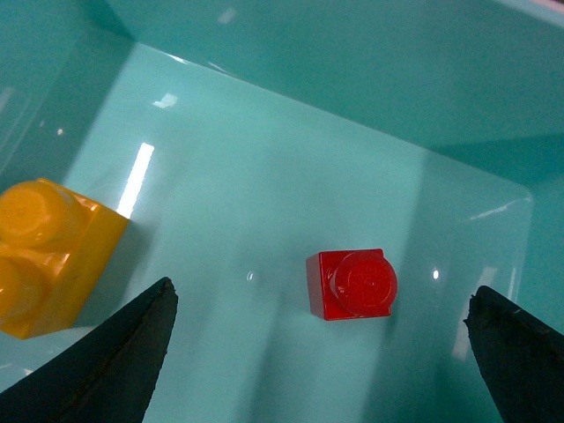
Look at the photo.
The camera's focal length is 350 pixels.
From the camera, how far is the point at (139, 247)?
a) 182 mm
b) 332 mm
a
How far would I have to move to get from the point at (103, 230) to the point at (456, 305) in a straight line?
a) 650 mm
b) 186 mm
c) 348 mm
b
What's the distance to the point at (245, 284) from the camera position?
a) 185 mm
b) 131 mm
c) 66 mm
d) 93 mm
a
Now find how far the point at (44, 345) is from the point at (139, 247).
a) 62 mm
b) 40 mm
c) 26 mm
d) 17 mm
a
